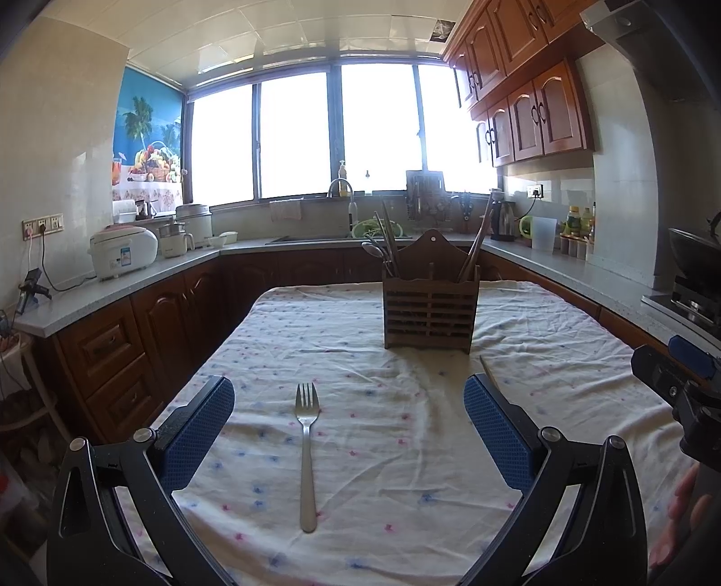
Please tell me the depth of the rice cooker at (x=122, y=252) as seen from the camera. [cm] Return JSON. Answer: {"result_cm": 91.3}
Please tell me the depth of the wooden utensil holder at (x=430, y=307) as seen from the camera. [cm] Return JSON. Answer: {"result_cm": 40.5}
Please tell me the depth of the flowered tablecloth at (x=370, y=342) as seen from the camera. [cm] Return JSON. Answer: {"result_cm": 46.4}
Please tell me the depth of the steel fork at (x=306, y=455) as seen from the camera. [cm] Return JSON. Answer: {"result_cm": 23.4}
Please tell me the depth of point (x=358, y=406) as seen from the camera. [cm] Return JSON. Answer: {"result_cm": 30.8}
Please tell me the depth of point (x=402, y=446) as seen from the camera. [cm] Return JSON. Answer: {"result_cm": 24.3}
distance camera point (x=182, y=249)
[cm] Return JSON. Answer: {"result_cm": 137.6}
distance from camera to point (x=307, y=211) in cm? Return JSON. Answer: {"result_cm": 189.8}
